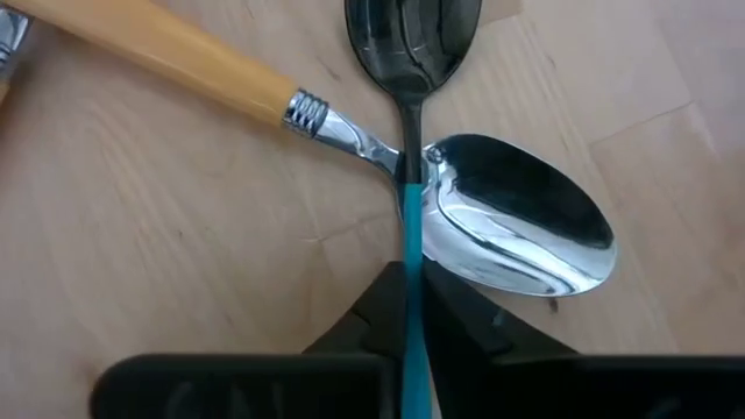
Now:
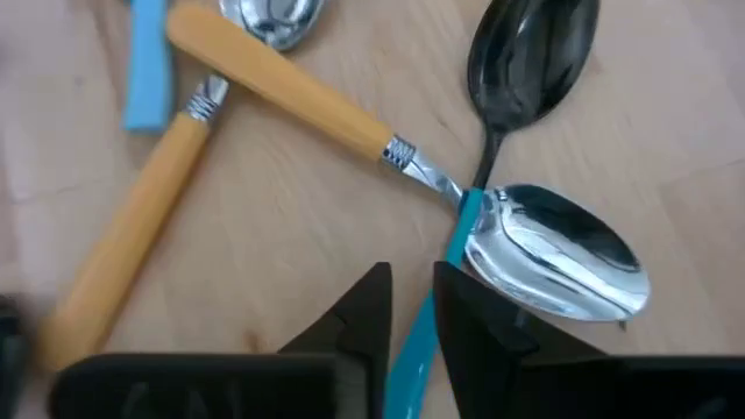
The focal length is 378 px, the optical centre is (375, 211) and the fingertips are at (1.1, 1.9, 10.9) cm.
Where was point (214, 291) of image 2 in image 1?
[29, 316]
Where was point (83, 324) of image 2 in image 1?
out of view
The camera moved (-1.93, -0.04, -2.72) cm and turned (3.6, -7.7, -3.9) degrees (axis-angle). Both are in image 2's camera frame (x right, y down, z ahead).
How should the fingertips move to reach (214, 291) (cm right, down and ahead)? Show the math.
In image 1: (29, 316)
Lens distortion: small
Corrected for the turn = (29, 316) rotated by (-3.6, 7.7, 3.9) degrees = (102, 309)
Disparity in x = 102 - 214 = -112 px
Pixels from centre = 102 - 375 = -273 px
Depth = (focal length · move right - pixels from centre · move ahead) / disparity = (378 · (-1.93) - (-273) · (-2.72)) / (-112) = (-729.54 - 742.56) / (-112) = -1472.1 / (-112) = 13.1 cm
Right of the camera = (x - centre x) · depth / focal length = (214 - 375) · 13.1 / 378 = -5.6 cm
Down from the camera = (y - centre y) · depth / focal length = (291 - 211) · 13.1 / 378 = 2.8 cm
From the fingertips = (right, down, depth) - fingertips = (-5.6, 2.8, 13.1) - (1.1, 1.9, 10.9) = (-6.7, 0.9, 2.2) cm
Between the fingers? no
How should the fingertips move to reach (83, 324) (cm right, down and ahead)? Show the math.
In image 1: out of view, so can't triangulate
Depth by eye ≈ 12.5 cm
Right of the camera ≈ -9.8 cm
Down from the camera ≈ 3.8 cm
From the fingertips = (right, down, depth) - fingertips = (-9.8, 3.8, 12.5) - (1.1, 1.9, 10.9) = (-10.9, 1.9, 1.6) cm
Between the fingers? no
